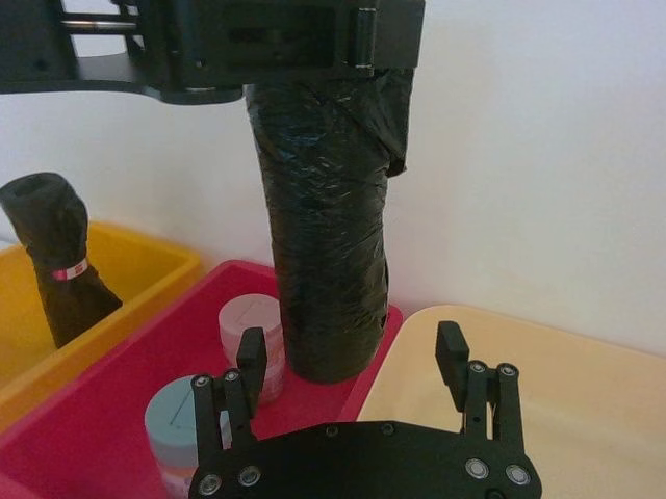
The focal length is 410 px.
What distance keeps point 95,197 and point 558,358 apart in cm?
47.7

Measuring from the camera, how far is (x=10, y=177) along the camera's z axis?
48.0 centimetres

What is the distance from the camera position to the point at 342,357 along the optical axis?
0.527ft

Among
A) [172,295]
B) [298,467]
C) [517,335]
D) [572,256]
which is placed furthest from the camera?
[172,295]

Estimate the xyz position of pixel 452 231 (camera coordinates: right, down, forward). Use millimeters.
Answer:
(92, -14, 319)

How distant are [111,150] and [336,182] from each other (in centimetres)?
36.7

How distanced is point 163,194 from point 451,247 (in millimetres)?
280

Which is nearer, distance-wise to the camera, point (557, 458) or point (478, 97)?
point (478, 97)

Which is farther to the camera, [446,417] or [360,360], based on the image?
[446,417]

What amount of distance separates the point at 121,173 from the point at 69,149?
0.224ft

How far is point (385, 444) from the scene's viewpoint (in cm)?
10.7

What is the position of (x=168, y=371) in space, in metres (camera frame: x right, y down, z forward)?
(-0.136, 0.100, 0.334)

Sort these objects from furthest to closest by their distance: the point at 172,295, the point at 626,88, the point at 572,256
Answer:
the point at 172,295 > the point at 572,256 > the point at 626,88

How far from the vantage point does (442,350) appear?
0.540 feet

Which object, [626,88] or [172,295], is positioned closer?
[626,88]

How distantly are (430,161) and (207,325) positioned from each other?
24.0 centimetres

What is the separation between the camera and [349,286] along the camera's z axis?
0.144m

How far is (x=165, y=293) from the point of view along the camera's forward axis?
0.357m

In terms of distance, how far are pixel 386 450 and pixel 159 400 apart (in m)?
0.177

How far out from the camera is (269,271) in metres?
0.383

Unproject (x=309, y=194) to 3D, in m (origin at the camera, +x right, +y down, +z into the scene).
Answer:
(-0.007, -0.017, 0.124)

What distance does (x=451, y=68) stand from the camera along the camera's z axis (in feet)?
0.879

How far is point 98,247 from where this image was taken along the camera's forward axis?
0.439m
